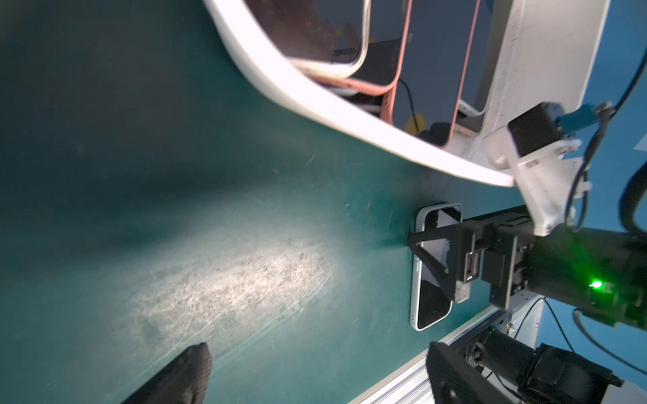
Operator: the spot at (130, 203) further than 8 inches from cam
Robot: no
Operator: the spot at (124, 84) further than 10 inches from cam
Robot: no
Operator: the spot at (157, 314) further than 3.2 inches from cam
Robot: yes
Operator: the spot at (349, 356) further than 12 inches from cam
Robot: no
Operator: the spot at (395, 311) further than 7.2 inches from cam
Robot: yes
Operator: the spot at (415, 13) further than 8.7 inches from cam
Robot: no
